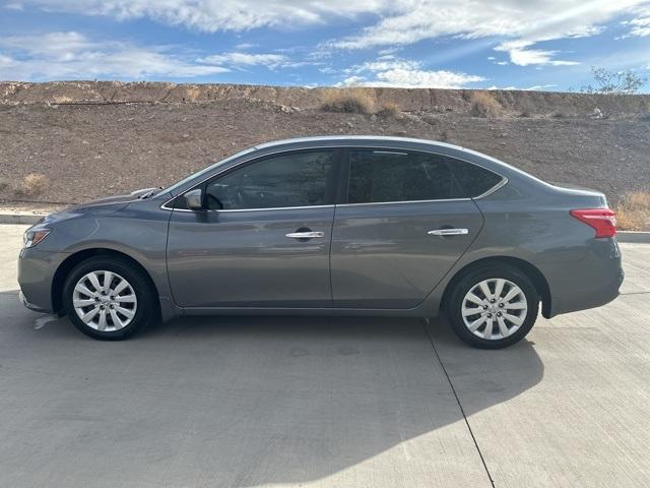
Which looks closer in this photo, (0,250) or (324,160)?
(324,160)

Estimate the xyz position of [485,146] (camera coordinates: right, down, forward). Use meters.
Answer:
(4.79, -2.89, 16.66)

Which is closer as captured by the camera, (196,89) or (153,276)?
(153,276)

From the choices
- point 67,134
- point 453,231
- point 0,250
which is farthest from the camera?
point 67,134

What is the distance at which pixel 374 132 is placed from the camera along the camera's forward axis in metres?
17.9

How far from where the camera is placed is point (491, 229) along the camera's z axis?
4496 millimetres

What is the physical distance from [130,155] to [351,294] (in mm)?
12577

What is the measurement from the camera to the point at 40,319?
5375 millimetres

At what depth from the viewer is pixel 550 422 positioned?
139 inches

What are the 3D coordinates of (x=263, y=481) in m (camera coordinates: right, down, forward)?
(-0.32, 1.23, 2.91)

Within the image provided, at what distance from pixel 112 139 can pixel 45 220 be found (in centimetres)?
1262

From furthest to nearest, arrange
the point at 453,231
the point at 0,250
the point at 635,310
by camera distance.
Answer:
the point at 0,250, the point at 635,310, the point at 453,231

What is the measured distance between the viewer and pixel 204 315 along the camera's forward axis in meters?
5.10

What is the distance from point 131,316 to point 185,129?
13588 mm

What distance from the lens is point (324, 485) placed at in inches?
114

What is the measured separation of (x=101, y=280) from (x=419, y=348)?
2761 millimetres

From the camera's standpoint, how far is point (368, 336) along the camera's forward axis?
16.4 ft

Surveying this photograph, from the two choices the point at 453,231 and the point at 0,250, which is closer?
the point at 453,231

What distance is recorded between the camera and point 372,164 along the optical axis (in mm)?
4715

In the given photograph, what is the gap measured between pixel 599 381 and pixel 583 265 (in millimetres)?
931

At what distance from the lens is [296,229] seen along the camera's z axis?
4.53 m

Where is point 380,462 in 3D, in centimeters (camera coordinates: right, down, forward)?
(31, 120, 309)

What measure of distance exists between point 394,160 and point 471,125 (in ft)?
48.5
